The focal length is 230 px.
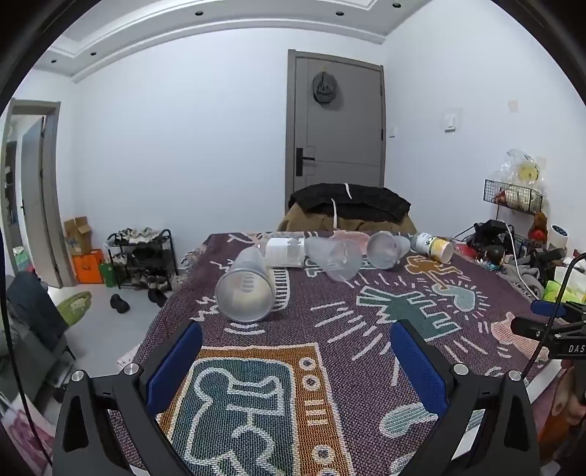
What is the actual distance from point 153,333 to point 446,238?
870mm

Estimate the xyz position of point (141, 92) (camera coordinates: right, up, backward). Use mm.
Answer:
(-1389, 1461, -1272)

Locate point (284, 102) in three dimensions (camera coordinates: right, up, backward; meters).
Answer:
(-0.086, 1.247, -1.545)

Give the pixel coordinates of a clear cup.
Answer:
(335, 258)

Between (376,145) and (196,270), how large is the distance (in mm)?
1920

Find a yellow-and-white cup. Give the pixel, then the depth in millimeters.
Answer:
[434,247], 547 millimeters

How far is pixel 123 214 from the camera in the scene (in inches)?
65.62

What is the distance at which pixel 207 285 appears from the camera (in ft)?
1.34

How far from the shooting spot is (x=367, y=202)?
862mm

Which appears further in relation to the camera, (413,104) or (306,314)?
(413,104)

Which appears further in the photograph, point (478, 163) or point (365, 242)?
point (478, 163)

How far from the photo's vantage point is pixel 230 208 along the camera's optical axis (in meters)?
1.82

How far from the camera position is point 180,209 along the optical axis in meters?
1.75

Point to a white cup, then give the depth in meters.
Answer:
(285, 252), 0.486 meters

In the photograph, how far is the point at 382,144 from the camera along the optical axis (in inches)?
69.42

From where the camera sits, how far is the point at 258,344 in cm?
28.2

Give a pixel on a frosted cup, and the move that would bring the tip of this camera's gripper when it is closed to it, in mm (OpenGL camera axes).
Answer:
(247,289), offset (-68, -17, -189)

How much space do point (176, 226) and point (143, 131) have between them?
95.1 cm

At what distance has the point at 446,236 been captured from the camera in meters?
1.15

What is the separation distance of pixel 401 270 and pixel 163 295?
174.3 centimetres

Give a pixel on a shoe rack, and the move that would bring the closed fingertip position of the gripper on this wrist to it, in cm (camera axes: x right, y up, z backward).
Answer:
[143,258], offset (-132.1, -0.3, -151.7)
